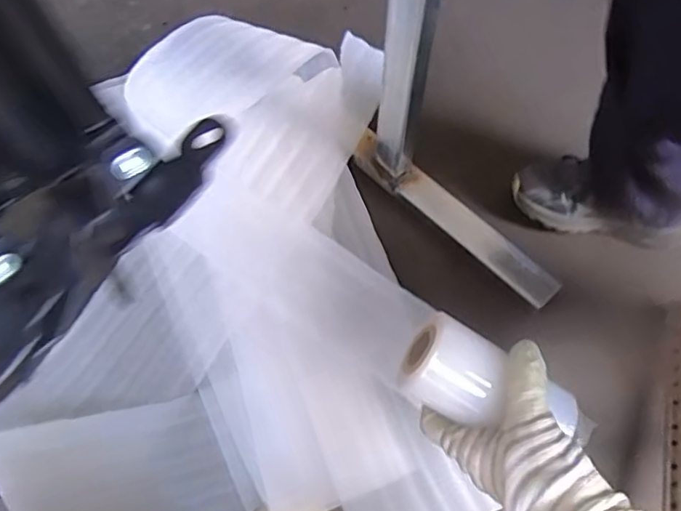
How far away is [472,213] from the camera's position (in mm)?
842

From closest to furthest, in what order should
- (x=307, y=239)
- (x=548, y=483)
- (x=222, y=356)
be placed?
(x=548, y=483) → (x=222, y=356) → (x=307, y=239)

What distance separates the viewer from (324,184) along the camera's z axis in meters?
0.86

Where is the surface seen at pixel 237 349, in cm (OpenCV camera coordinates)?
(-13.4, 12.2, 75.2)

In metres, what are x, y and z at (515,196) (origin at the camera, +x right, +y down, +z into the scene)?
(0.247, -0.083, 0.823)

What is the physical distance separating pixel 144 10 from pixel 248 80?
1.296 ft

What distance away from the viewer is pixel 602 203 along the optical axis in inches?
30.94

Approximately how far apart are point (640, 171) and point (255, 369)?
53.4cm

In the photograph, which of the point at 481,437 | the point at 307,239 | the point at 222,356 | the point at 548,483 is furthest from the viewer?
the point at 307,239

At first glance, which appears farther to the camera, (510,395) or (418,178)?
(418,178)

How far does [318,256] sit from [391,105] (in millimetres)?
226

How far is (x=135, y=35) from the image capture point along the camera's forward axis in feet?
3.33

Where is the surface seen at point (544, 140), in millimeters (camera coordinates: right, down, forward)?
(324, -182, 924)

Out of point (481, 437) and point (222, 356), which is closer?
point (481, 437)

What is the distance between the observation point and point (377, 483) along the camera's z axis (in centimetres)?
66.4

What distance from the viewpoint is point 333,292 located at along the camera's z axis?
31.00 inches

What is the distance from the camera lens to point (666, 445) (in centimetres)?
67.8

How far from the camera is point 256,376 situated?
736mm

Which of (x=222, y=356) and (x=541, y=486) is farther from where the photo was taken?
(x=222, y=356)

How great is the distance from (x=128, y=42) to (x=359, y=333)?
2.144 ft

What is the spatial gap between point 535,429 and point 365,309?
468 millimetres

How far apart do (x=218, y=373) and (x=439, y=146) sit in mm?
461

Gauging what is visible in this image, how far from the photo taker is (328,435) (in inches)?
27.35
